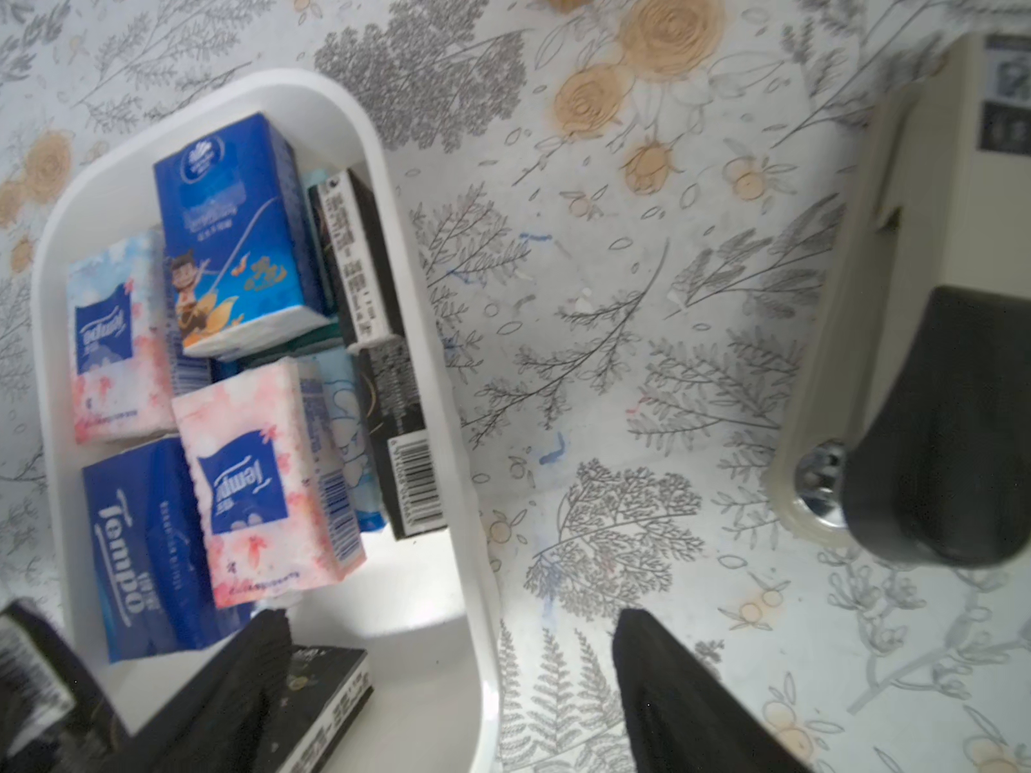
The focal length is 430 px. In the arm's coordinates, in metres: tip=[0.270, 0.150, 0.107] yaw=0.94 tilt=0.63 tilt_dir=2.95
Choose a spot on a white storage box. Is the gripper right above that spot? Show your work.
White storage box: pixel (416, 607)
Spot straight below the gripper: (484, 589)
Offset right in the image: about -0.046 m
Offset up in the image: about -0.031 m
Image right, in the arm's axes = (cos(yaw), sin(yaw)) = (cos(0.94), sin(0.94)) = (0.590, 0.808)
Image up, in the arm's axes = (-sin(yaw), cos(yaw)) = (-0.808, 0.590)
Move = offset right * image right + offset up * image up = -0.046 * (0.590, 0.808) + (-0.031) * (-0.808, 0.590) = (-0.002, -0.055) m
Target = tip + move = (0.270, 0.150) + (-0.002, -0.055) = (0.268, 0.095) m
Distance to move = sqrt((-0.002)^2 + (-0.055)^2) = 0.055 m
Lined up (within 0.02 m)? 0.055 >= 0.02, so no
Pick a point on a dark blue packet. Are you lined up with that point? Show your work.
Dark blue packet: pixel (163, 616)
Spot straight below the gripper: (484, 589)
Offset right in the image: about -0.117 m
Offset up in the image: about -0.020 m
Image right, in the arm's axes = (cos(yaw), sin(yaw)) = (cos(0.94), sin(0.94)) = (0.590, 0.808)
Image up, in the arm's axes = (-sin(yaw), cos(yaw)) = (-0.808, 0.590)
Move = offset right * image right + offset up * image up = -0.117 * (0.590, 0.808) + (-0.020) * (-0.808, 0.590) = (-0.053, -0.106) m
Target = tip + move = (0.270, 0.150) + (-0.053, -0.106) = (0.217, 0.044) m
Distance to move = sqrt((-0.053)^2 + (-0.106)^2) = 0.119 m
Lined up (within 0.02 m)? 0.119 >= 0.02, so no
